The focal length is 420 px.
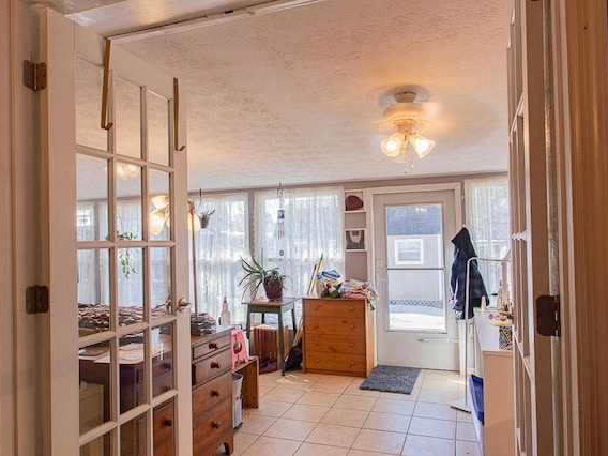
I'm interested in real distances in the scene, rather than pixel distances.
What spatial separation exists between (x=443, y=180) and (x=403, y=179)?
0.45 meters

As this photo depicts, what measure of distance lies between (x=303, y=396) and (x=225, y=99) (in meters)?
2.80

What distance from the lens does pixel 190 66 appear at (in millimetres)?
1852

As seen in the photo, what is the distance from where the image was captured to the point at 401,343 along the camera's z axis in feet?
15.6

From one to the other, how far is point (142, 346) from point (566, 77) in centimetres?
158

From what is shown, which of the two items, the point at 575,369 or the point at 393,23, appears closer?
the point at 575,369

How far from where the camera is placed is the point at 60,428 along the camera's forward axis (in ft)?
4.15

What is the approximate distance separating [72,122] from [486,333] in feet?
8.39

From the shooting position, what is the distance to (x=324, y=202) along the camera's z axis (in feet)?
16.5

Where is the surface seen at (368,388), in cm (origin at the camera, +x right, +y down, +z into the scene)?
(62, 154, 402)

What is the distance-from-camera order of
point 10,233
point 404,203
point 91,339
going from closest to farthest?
1. point 10,233
2. point 91,339
3. point 404,203

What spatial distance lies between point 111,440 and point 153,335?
0.38 metres

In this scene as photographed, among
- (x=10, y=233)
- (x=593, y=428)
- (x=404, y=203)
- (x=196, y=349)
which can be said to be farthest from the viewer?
(x=404, y=203)

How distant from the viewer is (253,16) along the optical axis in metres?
1.43

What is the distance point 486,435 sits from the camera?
7.35 feet

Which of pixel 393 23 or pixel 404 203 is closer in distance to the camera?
pixel 393 23

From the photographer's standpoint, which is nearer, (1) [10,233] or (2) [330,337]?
(1) [10,233]

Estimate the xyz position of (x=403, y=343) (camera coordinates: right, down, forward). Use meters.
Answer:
(1.13, 1.31, 4.74)

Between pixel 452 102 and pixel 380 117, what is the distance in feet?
1.39

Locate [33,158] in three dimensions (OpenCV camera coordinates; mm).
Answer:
(-781, -200, 1243)

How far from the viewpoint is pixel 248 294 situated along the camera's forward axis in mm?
5443

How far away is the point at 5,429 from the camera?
1.16 metres

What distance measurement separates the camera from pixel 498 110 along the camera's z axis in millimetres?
2425
